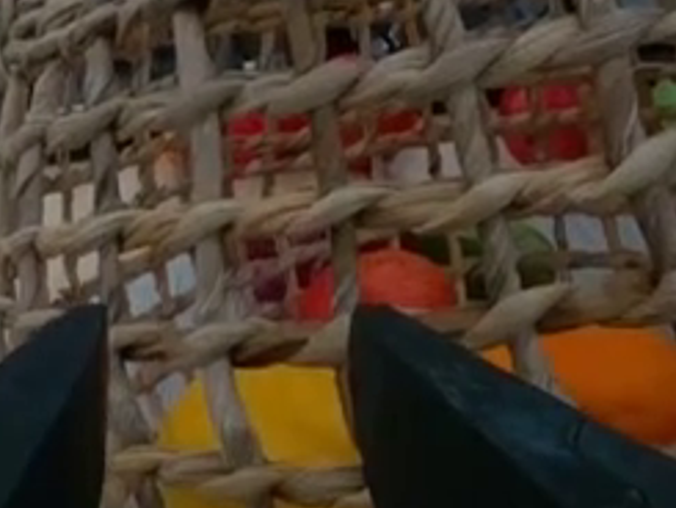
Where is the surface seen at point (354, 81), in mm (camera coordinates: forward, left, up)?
(146, -2, 28)

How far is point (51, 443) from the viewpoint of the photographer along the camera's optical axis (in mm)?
71

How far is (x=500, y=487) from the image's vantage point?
0.074 m

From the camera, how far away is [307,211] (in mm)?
144

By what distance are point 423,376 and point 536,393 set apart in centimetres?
1.0

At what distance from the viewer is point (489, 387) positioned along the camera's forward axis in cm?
8.5

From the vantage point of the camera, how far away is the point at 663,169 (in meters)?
0.134

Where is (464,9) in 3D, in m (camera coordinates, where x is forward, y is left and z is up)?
(0.131, -0.017, 0.035)

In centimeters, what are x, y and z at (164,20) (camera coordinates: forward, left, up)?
(15.7, 3.1, 4.2)

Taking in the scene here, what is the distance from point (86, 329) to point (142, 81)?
83 millimetres

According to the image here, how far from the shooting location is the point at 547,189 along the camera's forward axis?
0.457 ft

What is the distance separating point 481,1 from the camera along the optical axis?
133 mm

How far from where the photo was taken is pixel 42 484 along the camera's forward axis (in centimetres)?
6.8

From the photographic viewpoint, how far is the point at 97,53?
0.162m
